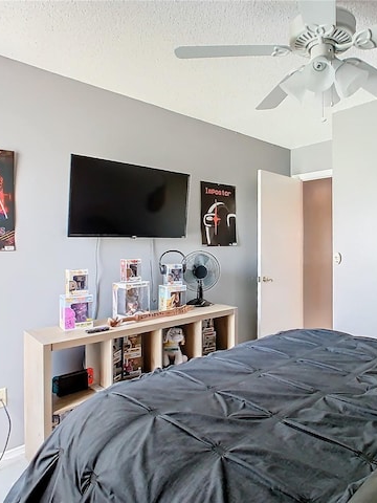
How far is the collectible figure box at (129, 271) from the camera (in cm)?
254.3
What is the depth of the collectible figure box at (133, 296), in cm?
250.4
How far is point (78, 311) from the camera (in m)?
2.207
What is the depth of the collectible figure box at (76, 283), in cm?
225.8
